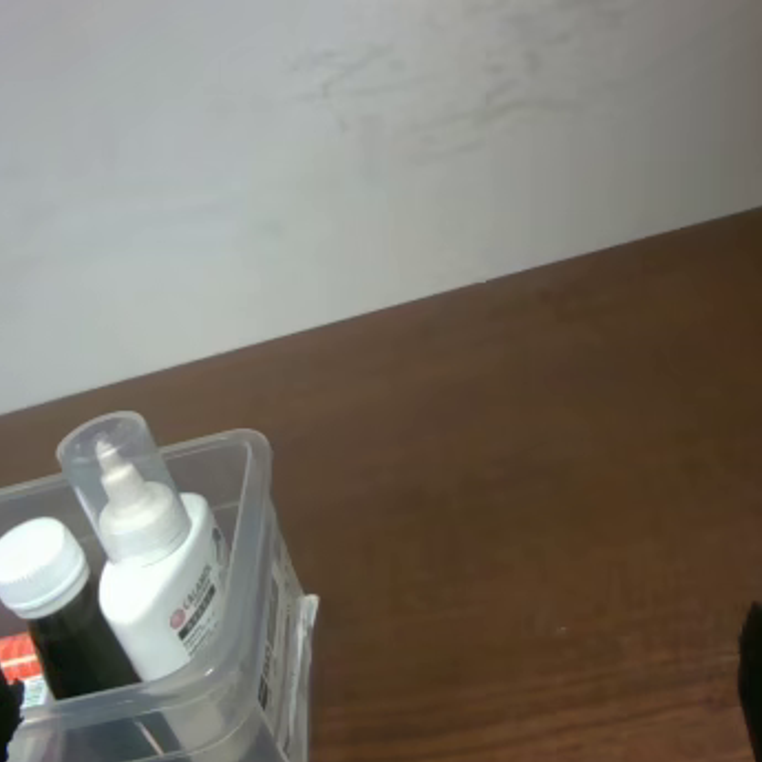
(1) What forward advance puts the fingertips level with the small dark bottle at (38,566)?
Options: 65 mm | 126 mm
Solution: 126 mm
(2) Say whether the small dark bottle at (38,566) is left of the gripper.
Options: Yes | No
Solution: Yes
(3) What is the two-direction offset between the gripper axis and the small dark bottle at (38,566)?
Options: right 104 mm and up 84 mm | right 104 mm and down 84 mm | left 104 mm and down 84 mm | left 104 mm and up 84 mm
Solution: left 104 mm and down 84 mm
